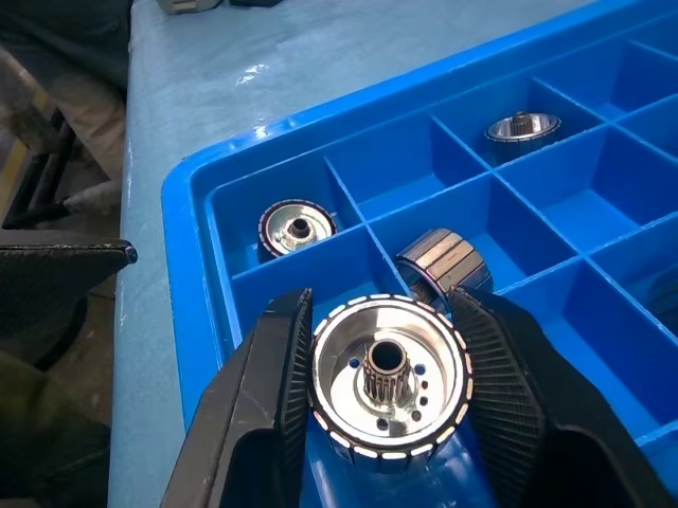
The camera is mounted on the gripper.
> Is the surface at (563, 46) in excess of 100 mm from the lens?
Yes
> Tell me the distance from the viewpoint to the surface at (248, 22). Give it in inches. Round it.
18 in
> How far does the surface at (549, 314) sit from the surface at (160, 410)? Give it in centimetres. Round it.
16 cm
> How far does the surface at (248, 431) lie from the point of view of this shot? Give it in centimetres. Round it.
6 cm
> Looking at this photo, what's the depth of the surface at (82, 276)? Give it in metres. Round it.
0.10 m
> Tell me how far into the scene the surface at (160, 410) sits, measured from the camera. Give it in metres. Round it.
0.17 m
